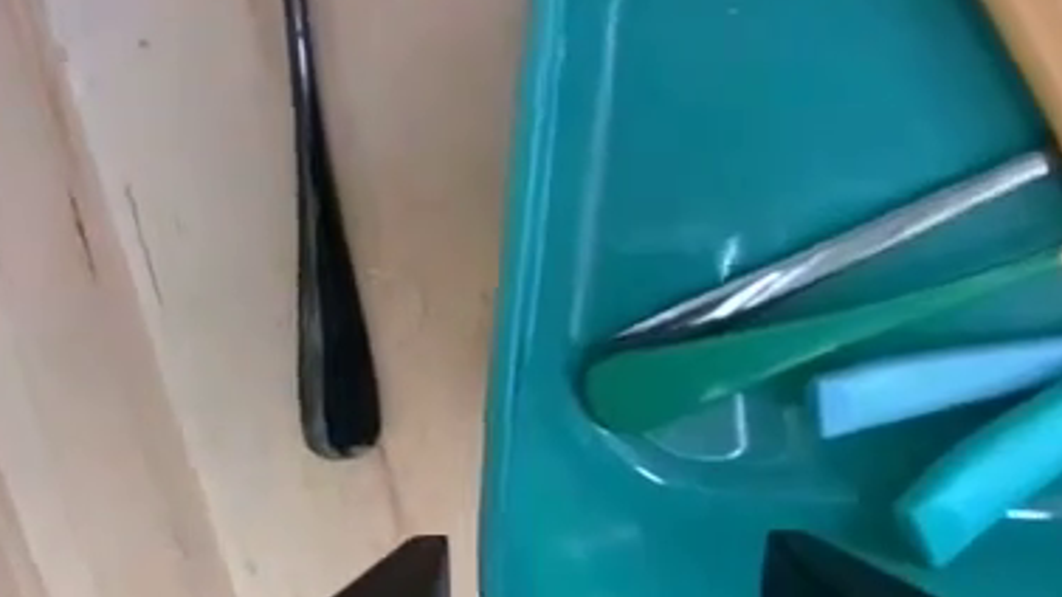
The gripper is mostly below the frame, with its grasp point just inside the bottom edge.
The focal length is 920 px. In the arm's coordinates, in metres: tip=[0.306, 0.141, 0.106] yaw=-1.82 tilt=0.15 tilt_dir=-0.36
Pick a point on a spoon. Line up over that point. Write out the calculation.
Spoon: at (652, 381)
Going straight down, the gripper lands at: (577, 414)
Gap right in the image ≈ 0.017 m
Gap up in the image ≈ 0.007 m
Image right, in the arm's axes = (cos(yaw), sin(yaw)) = (cos(-1.82), sin(-1.82)) = (-0.247, -0.969)
Image up, in the arm's axes = (-sin(yaw), cos(yaw)) = (0.969, -0.247)
Move = gap right × image right + gap up × image up = 0.017 × (-0.247, -0.969) + 0.007 × (0.969, -0.247) = (0.003, -0.018) m
New position = tip + move = (0.306, 0.141) + (0.003, -0.018) = (0.309, 0.123) m
Length of the move = √(0.003² + (-0.018)²) = 0.018 m
Already lined up (within 0.02 m)? 0.018 < 0.02, so yes
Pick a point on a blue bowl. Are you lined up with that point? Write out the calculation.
Blue bowl: at (773, 83)
Going straight down, the gripper lands at: (577, 414)
Gap right in the image ≈ 0.043 m
Gap up in the image ≈ 0.073 m
Image right, in the arm's axes = (cos(yaw), sin(yaw)) = (cos(-1.82), sin(-1.82)) = (-0.247, -0.969)
Image up, in the arm's axes = (-sin(yaw), cos(yaw)) = (0.969, -0.247)
Move = gap right × image right + gap up × image up = 0.043 × (-0.247, -0.969) + 0.073 × (0.969, -0.247) = (0.060, -0.060) m
New position = tip + move = (0.306, 0.141) + (0.060, -0.060) = (0.366, 0.081) m
Length of the move = √(0.060² + (-0.060)²) = 0.085 m
Lined up (within 0.02 m)? 0.085 ≥ 0.02, so no
